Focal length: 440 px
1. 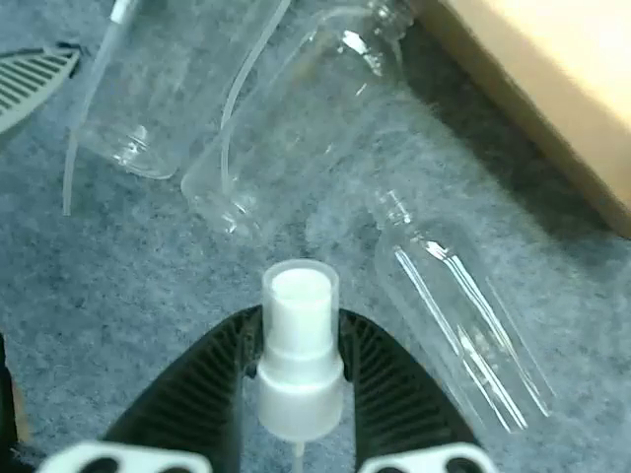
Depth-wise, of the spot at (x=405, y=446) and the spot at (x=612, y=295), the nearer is the spot at (x=405, y=446).
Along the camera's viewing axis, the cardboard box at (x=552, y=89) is 191 mm out.
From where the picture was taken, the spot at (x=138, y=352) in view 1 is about 220 mm away.
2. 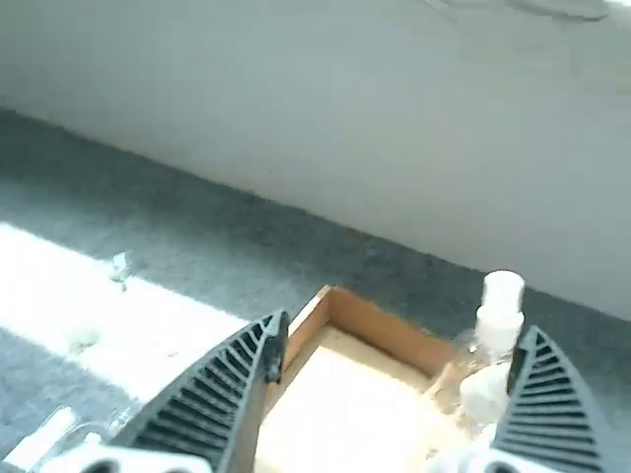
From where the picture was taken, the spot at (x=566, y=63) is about 324 mm away.
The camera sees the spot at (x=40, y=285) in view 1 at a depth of 213 mm.
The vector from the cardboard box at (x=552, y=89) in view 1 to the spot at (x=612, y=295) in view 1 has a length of 100 mm.
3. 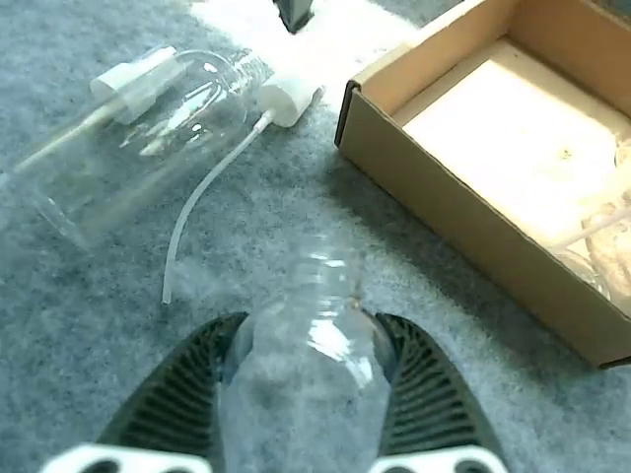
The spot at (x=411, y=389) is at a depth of 94 mm.
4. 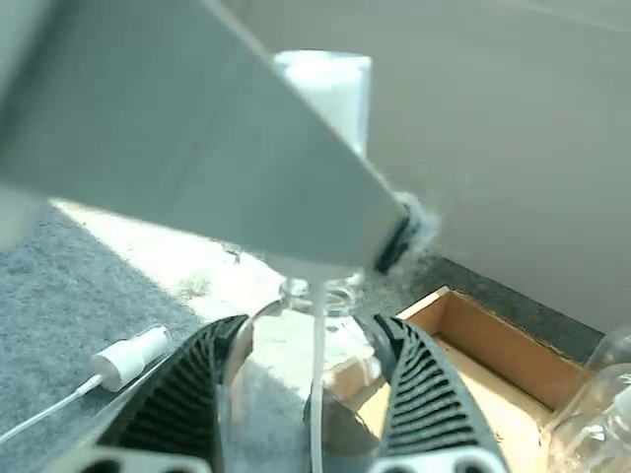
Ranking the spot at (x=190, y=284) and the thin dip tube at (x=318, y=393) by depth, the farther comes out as the spot at (x=190, y=284).
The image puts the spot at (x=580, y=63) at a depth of 364 mm.
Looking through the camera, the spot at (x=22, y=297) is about 284 mm away.
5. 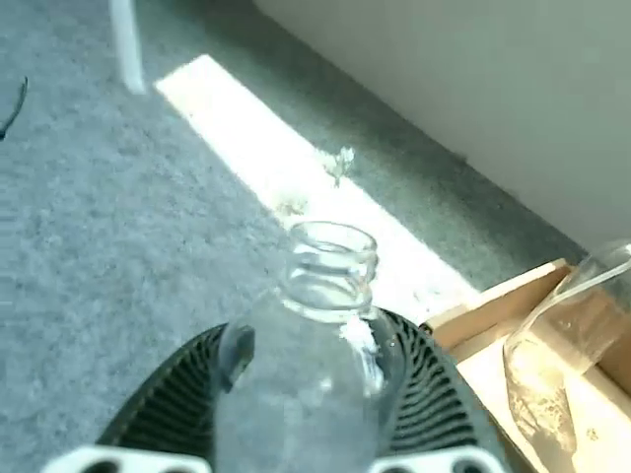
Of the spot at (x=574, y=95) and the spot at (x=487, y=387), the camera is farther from the spot at (x=574, y=95).
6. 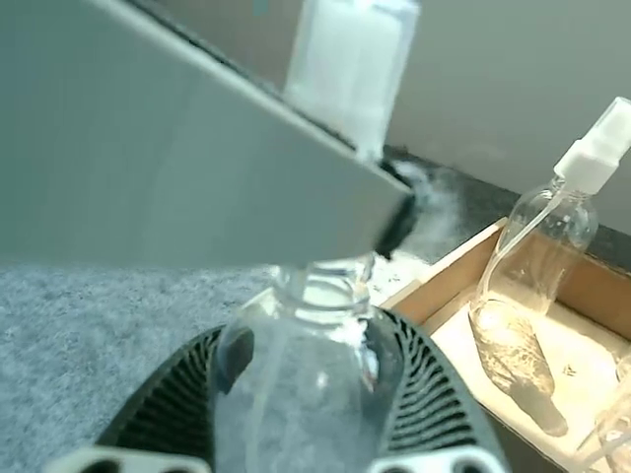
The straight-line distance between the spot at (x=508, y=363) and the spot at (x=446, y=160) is 261 mm.
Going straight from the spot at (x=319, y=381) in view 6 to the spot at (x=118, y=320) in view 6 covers 191 mm.
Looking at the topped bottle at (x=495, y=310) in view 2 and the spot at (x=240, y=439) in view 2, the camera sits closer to the spot at (x=240, y=439) in view 2.
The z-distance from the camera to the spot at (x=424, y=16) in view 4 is 417 mm.
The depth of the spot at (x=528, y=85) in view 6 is 393 mm.
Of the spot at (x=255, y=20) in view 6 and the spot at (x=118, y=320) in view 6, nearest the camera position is the spot at (x=118, y=320) in view 6.
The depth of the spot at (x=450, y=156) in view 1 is 198 mm.
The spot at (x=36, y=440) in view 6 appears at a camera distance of 192 mm.
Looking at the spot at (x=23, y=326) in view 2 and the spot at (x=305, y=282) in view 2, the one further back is the spot at (x=305, y=282) in view 2.
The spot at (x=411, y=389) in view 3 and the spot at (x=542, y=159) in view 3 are 181 mm apart.
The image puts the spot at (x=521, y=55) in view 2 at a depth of 332 mm.
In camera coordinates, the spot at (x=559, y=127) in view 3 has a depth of 243 mm.
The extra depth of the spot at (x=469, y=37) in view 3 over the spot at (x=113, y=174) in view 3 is 46 mm.
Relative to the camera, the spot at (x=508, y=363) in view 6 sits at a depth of 256 mm.
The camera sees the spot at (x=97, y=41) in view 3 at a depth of 232 mm.
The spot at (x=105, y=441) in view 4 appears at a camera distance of 73 mm.
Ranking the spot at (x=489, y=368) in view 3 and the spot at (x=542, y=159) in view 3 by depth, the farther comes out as the spot at (x=542, y=159) in view 3.
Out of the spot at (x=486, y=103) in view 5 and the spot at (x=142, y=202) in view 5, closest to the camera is the spot at (x=142, y=202) in view 5.
